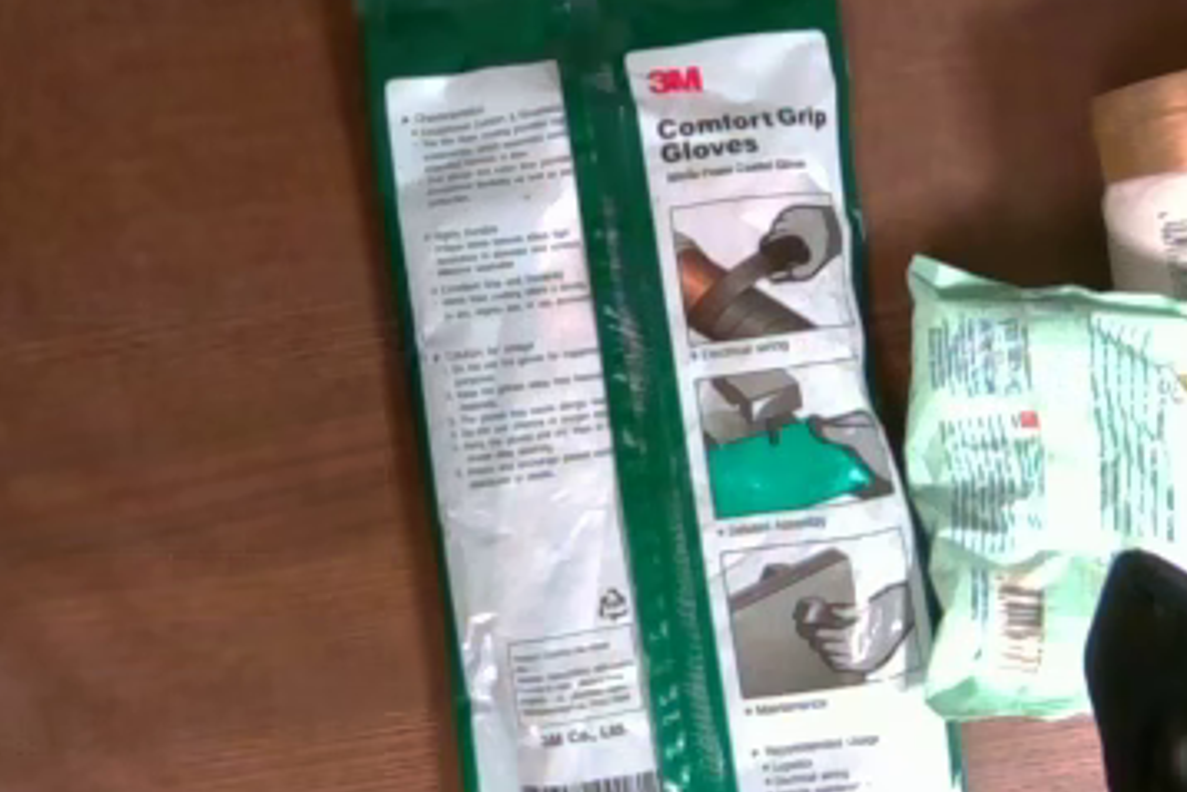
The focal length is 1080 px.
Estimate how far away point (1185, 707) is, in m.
0.08
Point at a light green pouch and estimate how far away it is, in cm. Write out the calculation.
Position in the image: (1075, 389)
Edges: (1074, 289), (1074, 710)
Apparent span = 710 - 289 = 421 px
True span ~ 11.2 cm
Depth = focal length * true span / apparent span = 1080 * 11.2 / 421 = 28.7 cm
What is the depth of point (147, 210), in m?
0.32
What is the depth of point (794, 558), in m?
0.29
